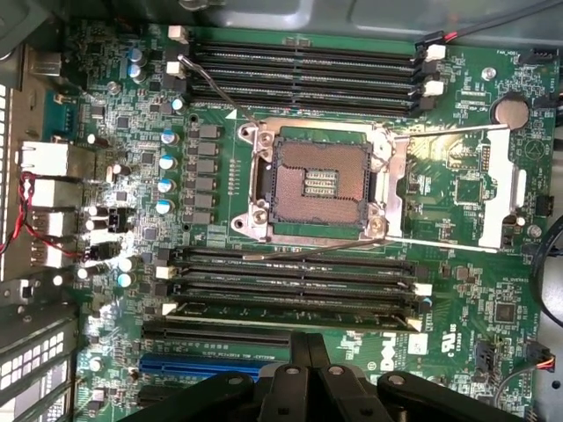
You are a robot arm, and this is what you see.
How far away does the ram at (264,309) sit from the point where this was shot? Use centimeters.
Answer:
The depth is 20.2 centimeters.
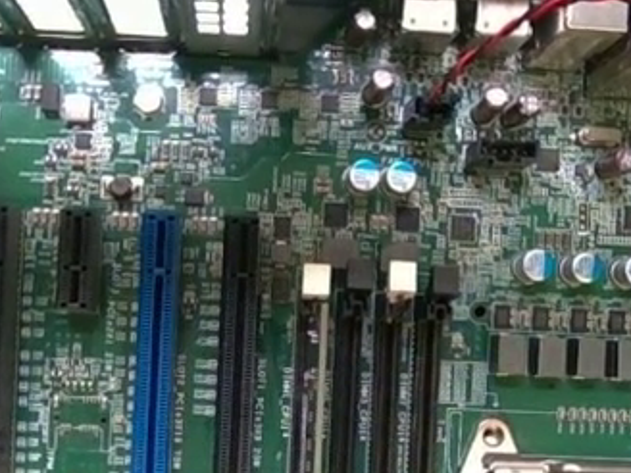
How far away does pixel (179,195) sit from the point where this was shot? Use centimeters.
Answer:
The depth is 19.8 centimeters.
